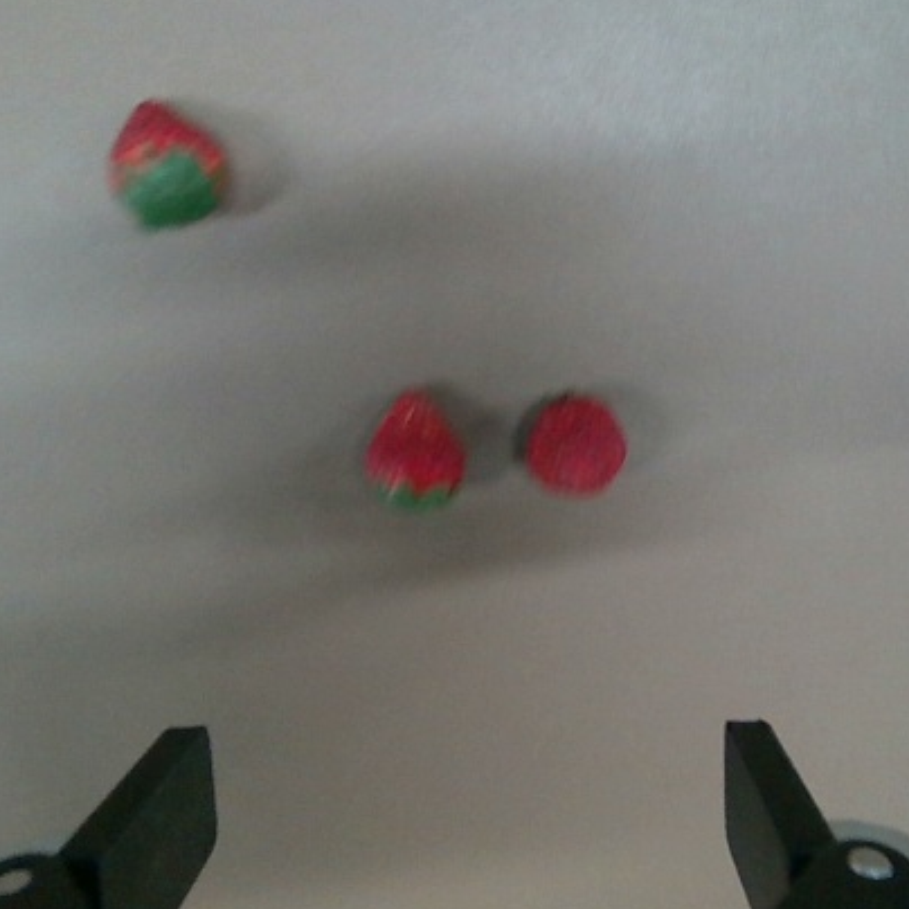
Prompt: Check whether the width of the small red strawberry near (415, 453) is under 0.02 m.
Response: Nope

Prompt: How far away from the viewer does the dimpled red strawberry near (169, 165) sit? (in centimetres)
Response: 25

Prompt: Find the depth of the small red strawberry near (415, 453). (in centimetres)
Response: 27

